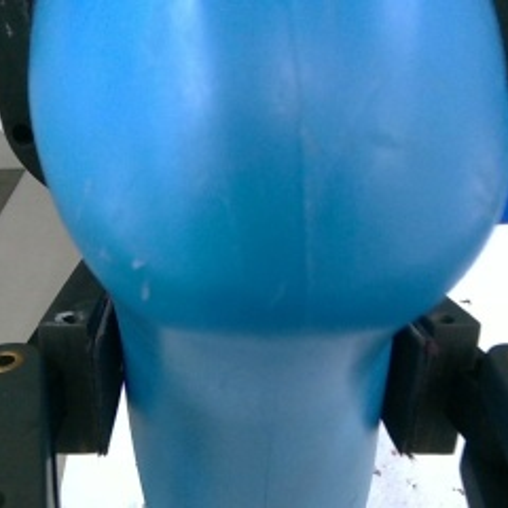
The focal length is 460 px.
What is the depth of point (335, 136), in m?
0.043
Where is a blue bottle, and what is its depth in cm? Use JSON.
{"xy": [274, 136], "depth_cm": 4.3}
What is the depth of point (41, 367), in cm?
6.8
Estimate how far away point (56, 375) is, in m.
0.073
